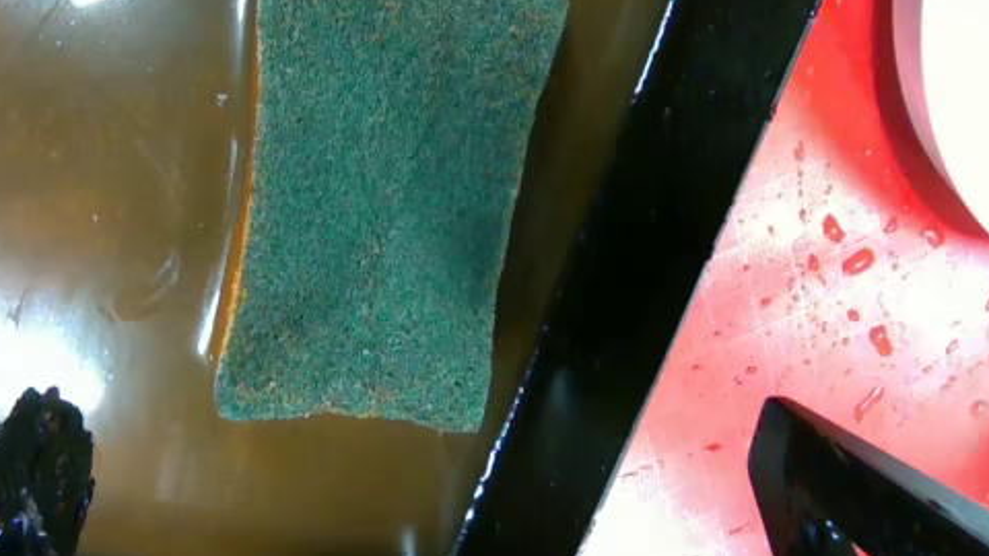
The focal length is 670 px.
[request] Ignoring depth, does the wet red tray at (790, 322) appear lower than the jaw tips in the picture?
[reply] No.
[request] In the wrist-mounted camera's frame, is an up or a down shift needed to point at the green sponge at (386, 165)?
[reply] Up.
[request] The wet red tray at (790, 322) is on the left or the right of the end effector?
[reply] Right.
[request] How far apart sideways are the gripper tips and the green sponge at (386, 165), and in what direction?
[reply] Left 0.6cm.
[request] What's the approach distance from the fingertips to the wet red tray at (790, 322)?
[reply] 7.2cm.
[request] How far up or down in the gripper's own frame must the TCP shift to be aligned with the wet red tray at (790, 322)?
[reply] Down 3.4cm.
